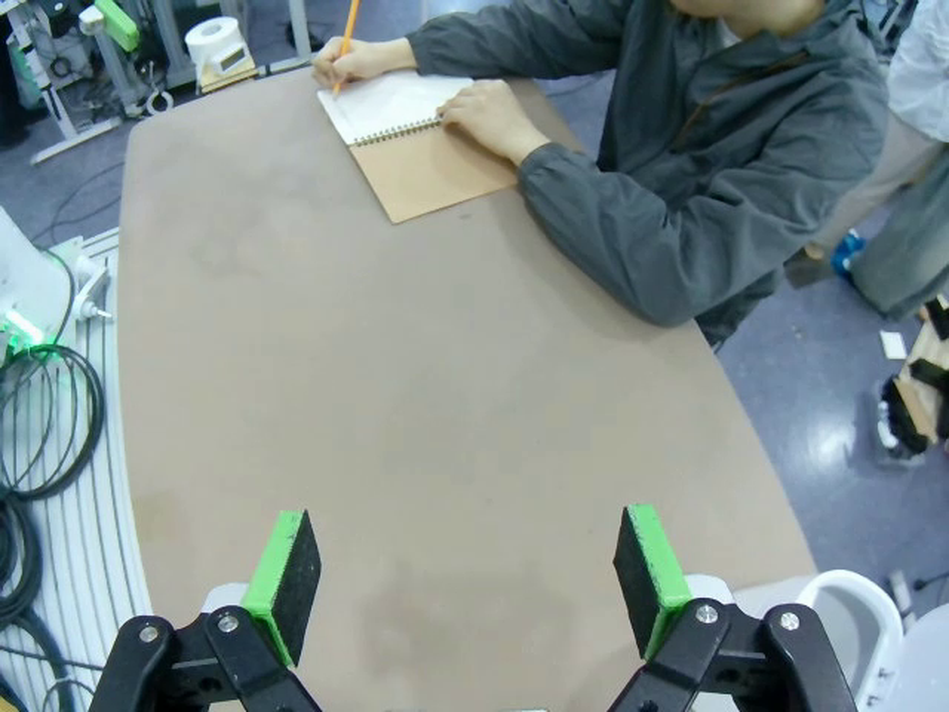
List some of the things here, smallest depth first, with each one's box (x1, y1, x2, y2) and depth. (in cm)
1. white plastic container: [798, 571, 903, 712]; 31.0 cm
2. spiral notebook: [319, 71, 516, 222]; 60.9 cm
3. white tape roll: [185, 16, 243, 73]; 146.6 cm
4. blue object: [830, 230, 866, 279]; 177.6 cm

